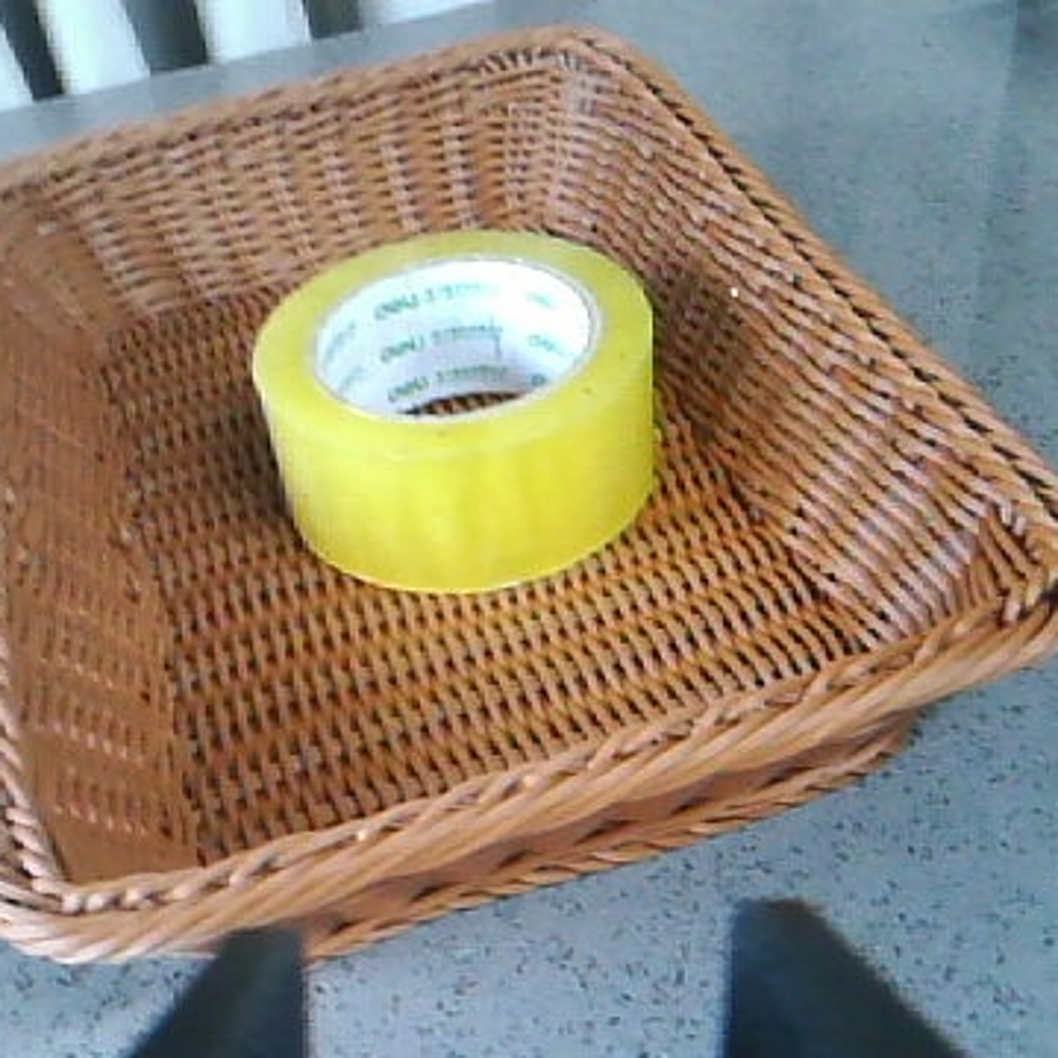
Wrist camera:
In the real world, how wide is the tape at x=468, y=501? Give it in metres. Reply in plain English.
0.102 meters, roughly.
